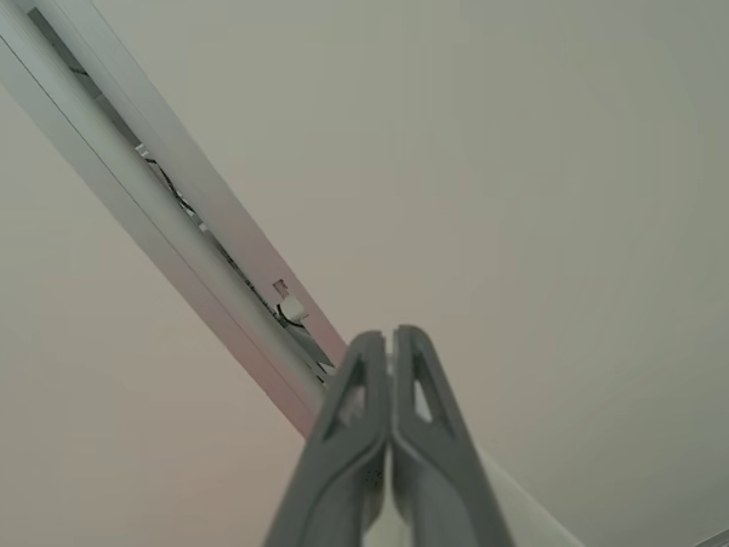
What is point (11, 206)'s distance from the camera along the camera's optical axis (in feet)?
1.271

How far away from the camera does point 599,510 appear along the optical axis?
476 mm

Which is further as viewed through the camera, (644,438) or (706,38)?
(644,438)

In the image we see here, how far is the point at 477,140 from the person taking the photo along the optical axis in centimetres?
37.6

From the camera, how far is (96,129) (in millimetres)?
380

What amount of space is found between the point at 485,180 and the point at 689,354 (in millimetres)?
199

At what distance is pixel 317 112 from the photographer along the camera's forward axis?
14.68 inches

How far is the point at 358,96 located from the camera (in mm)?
369

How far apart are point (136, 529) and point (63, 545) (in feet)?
0.191

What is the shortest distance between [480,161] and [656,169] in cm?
11.4

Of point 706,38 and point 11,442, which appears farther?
point 11,442

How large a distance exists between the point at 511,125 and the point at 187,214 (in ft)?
0.715

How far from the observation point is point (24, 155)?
1.241ft

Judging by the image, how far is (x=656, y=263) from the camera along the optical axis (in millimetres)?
402

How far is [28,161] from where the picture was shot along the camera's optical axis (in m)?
0.380

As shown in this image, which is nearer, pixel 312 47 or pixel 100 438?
pixel 312 47

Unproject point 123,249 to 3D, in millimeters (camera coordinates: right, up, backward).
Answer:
(-158, 16, -399)

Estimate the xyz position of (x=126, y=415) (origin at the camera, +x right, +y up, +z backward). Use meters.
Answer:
(-0.168, -0.101, -0.435)

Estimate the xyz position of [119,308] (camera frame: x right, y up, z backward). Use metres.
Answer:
(-0.165, -0.024, -0.410)

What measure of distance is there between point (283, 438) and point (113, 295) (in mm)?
156

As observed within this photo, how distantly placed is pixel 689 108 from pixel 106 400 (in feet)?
1.431
